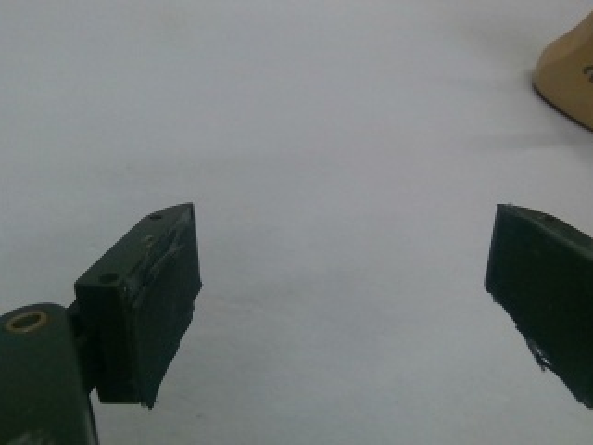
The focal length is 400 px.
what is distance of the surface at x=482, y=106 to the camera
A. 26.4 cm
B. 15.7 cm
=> A.
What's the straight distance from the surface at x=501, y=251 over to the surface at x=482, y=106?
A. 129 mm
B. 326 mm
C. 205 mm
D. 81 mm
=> C.
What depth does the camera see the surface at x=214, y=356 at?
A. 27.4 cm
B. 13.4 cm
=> B.
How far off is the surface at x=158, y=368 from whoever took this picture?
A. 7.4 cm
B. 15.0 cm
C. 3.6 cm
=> A.
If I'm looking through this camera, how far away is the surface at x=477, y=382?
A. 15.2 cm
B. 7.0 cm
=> A.
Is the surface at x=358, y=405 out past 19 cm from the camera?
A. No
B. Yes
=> A.
